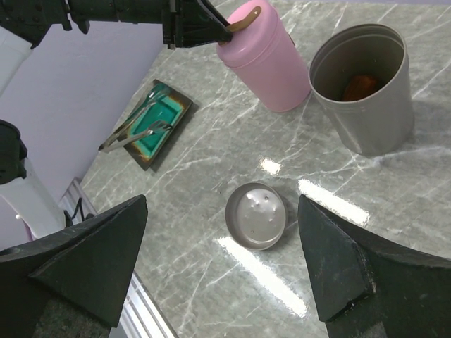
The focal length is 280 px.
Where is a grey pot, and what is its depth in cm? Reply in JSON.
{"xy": [375, 127], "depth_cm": 33.5}
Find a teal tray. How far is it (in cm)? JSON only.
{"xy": [161, 115], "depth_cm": 72.9}
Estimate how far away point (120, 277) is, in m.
0.114
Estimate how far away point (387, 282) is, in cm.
6.2
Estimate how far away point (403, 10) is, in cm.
46.3
